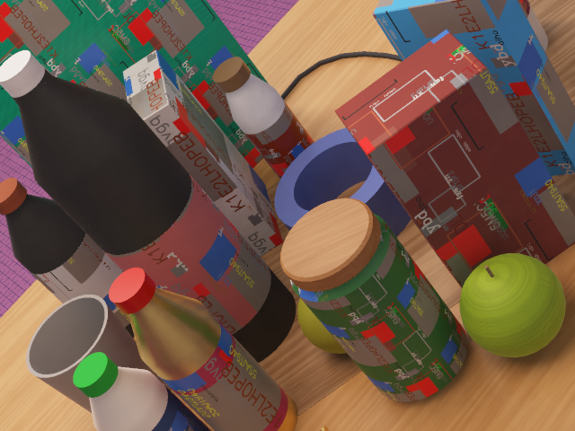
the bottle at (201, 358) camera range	33.3 inches
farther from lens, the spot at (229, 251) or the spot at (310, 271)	The spot at (229, 251)
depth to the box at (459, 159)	32.2 inches
